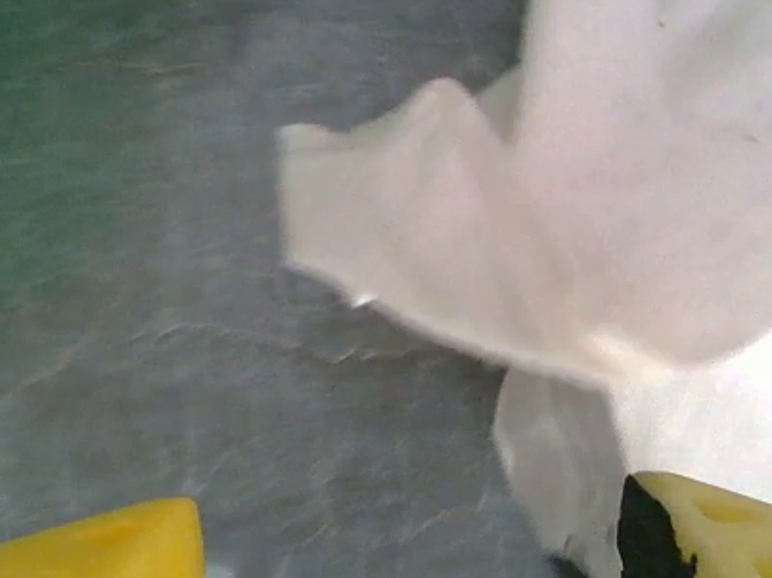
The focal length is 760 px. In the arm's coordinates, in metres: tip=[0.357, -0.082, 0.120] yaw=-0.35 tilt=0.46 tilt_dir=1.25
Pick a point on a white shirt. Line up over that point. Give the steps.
White shirt: at (715, 157)
Where the gripper would land: (420, 370)
Offset right in the image ~ 0.061 m
Offset up in the image ~ 0.050 m
Image right, in the arm's axes = (cos(yaw), sin(yaw)) = (cos(-0.35), sin(-0.35)) = (0.939, -0.343)
Image up, in the arm's axes = (-sin(yaw), cos(yaw)) = (0.343, 0.939)
Move = offset right * image right + offset up * image up = 0.061 * (0.939, -0.343) + 0.050 * (0.343, 0.939) = (0.074, 0.026) m
Target = tip + move = (0.357, -0.082) + (0.074, 0.026) = (0.431, -0.056) m
Distance to move = sqrt(0.074**2 + 0.026**2) = 0.078 m
Lined up to begin with (within 0.02 m)? 0.078 >= 0.02, so no
